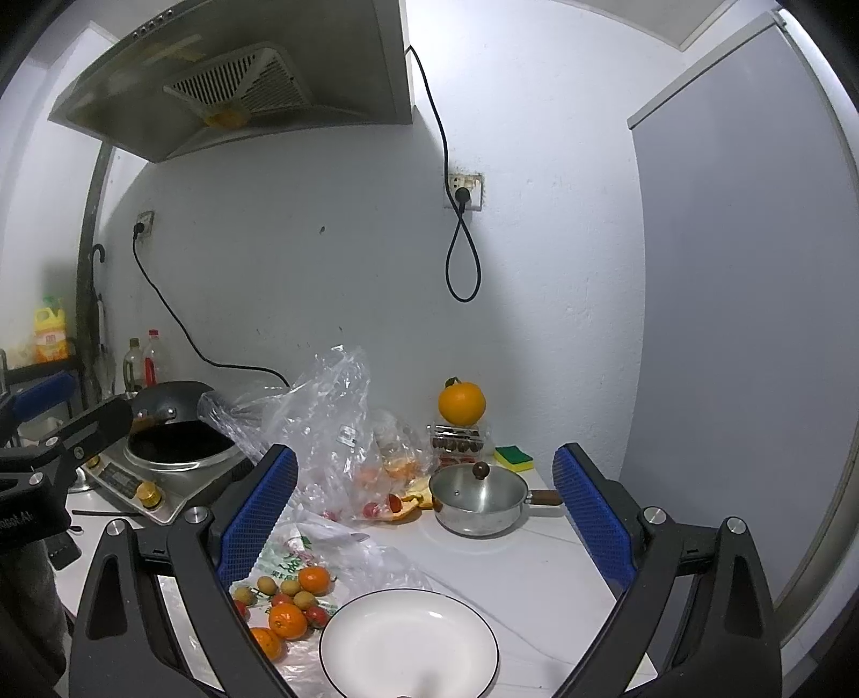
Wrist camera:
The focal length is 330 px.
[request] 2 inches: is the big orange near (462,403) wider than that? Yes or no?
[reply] Yes.
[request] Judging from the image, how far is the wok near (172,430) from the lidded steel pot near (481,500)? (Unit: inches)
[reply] 23.8 inches.
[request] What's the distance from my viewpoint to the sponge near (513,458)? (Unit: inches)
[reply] 28.4 inches.
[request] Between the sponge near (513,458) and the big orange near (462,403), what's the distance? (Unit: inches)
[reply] 8.4 inches.
